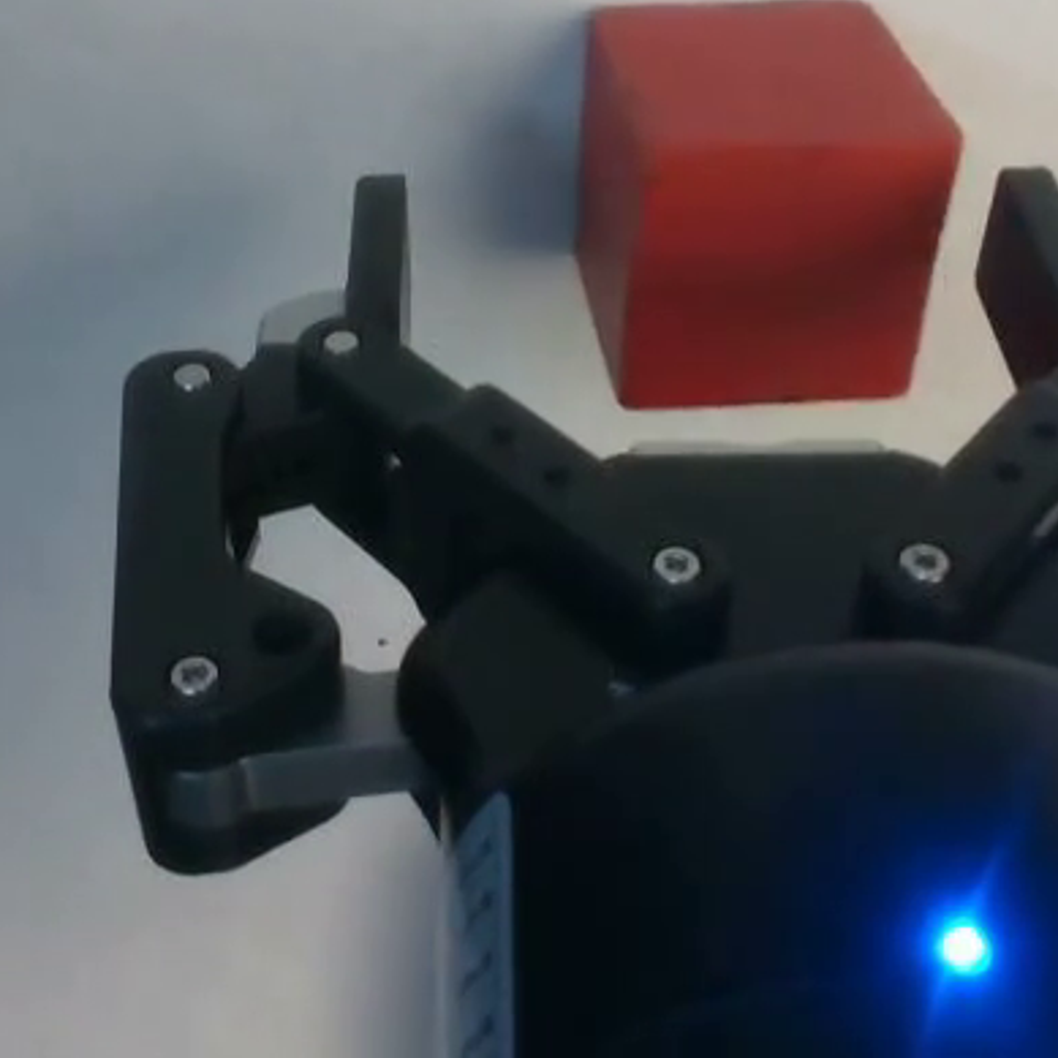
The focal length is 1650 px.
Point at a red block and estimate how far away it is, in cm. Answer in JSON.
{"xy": [762, 199], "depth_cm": 24.5}
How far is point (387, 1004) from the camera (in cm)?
44.4
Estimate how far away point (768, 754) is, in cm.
11.3
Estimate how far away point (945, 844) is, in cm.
10.6
